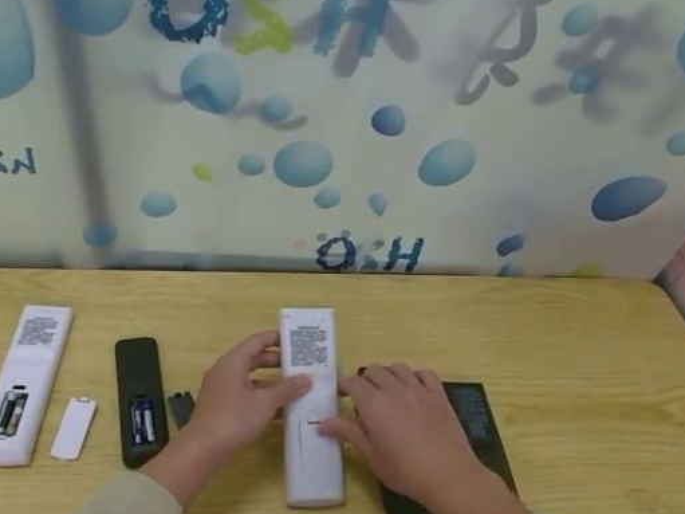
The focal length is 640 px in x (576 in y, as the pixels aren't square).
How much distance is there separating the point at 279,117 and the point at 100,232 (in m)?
0.235

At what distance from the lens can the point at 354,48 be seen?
54.7cm

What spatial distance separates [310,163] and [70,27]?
0.852 feet

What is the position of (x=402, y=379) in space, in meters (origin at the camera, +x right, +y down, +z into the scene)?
(0.048, 0.110, 0.529)

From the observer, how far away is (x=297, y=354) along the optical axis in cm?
55.1

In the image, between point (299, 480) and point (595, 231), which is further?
point (595, 231)

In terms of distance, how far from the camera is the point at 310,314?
1.854ft

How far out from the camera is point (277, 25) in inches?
20.43

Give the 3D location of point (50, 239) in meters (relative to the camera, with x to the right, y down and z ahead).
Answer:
(-0.310, -0.021, 0.641)

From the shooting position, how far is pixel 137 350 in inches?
23.67

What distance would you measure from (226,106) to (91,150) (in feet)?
0.448

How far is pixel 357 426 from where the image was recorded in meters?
0.515

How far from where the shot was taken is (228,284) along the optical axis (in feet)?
2.292

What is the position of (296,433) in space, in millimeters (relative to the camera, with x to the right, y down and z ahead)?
(-38, 164, 531)

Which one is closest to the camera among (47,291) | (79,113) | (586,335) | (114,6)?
(114,6)

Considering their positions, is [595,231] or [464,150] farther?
[595,231]

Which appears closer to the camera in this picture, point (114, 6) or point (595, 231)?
point (114, 6)

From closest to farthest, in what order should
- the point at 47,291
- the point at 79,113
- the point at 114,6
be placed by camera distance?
the point at 114,6, the point at 79,113, the point at 47,291

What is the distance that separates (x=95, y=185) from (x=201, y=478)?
0.332 m

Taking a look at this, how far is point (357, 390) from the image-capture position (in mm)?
519

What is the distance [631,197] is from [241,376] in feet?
1.417

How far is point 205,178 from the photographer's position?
2.089 feet

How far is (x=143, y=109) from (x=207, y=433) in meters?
0.329
